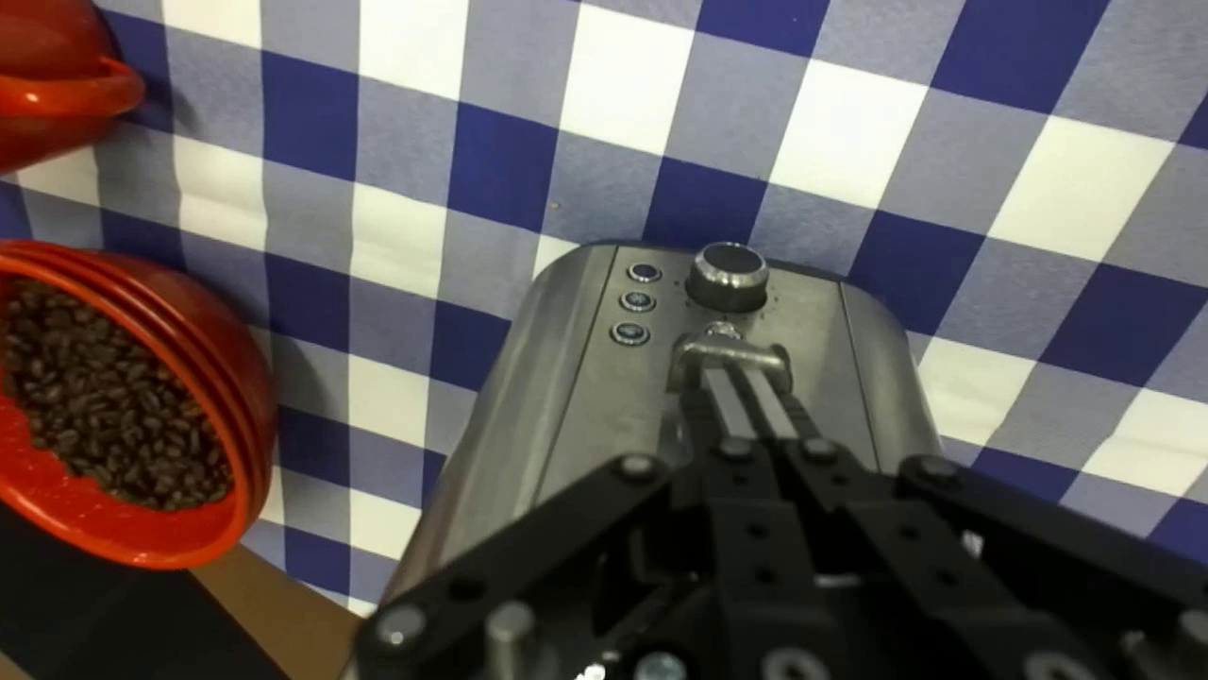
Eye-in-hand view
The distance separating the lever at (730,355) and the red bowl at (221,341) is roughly 21.6 centimeters.
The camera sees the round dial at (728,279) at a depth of 21.9 centimeters.
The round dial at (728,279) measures 2.5 centimeters across.
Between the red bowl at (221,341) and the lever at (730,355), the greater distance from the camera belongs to the red bowl.
